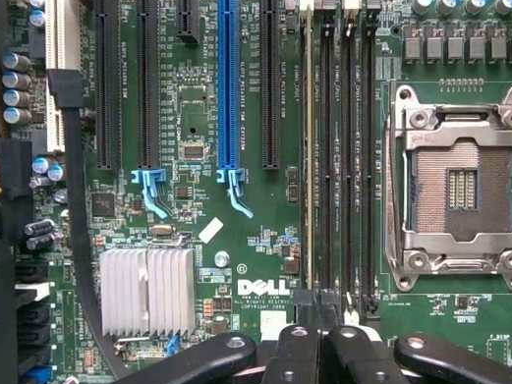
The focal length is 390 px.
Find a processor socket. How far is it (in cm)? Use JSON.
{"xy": [463, 161], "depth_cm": 19.1}
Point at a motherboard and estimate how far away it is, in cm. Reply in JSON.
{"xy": [308, 120], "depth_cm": 18.8}
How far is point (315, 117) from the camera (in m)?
0.193
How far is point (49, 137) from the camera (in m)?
0.183
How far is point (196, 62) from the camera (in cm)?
19.6
